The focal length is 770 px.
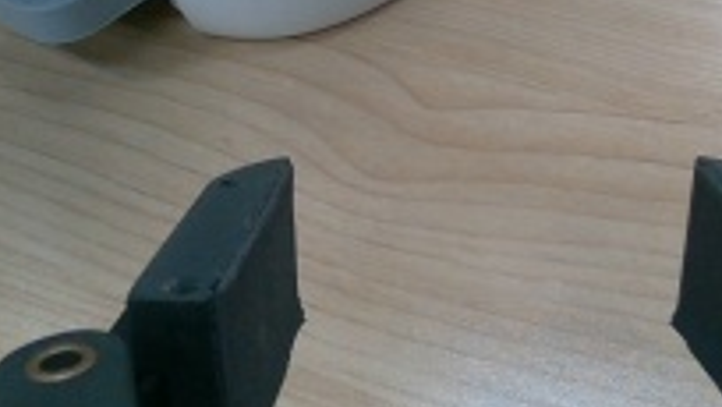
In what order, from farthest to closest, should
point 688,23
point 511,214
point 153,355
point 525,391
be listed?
1. point 688,23
2. point 511,214
3. point 525,391
4. point 153,355

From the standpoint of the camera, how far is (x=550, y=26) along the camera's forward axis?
0.657 ft

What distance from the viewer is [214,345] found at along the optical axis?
6.9 centimetres

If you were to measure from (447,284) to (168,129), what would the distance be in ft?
0.282

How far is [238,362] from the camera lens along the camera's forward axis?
7.3cm

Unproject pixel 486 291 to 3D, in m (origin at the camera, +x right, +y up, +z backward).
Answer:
(0.026, -0.018, -0.154)

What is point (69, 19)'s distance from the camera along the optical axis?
0.190 m

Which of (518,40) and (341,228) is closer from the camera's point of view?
(341,228)

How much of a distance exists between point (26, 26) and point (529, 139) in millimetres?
126

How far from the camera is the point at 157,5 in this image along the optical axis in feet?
0.762

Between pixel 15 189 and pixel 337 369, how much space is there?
97mm

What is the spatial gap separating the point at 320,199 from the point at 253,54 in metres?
0.057

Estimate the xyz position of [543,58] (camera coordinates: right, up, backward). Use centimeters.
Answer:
(4.7, 3.7, -19.3)

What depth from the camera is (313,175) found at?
7.14 inches

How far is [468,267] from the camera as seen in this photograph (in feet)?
0.520

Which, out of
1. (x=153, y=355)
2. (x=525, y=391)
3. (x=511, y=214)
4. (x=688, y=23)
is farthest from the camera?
(x=688, y=23)

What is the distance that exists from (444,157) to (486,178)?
0.039 feet

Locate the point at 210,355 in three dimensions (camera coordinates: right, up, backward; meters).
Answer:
(-0.013, -0.013, -0.069)

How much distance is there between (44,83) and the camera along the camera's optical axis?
0.218m

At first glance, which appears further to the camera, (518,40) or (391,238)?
(518,40)

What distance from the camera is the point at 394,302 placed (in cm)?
15.6

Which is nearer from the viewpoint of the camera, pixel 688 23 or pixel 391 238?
pixel 391 238

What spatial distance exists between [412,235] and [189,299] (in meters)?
0.101
